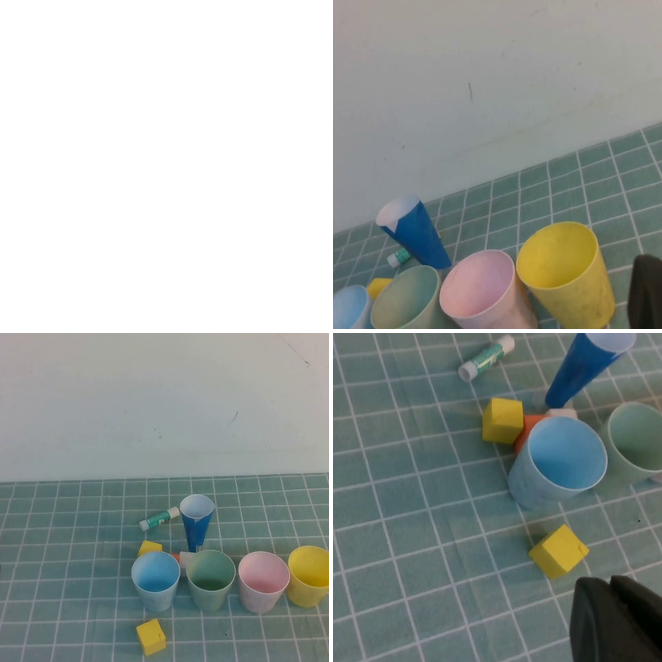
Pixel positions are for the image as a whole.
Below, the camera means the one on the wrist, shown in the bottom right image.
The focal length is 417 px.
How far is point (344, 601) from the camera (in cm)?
37.2
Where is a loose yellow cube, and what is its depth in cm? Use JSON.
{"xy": [560, 550], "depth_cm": 39.5}
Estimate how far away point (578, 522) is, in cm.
45.2
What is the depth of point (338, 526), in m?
0.40
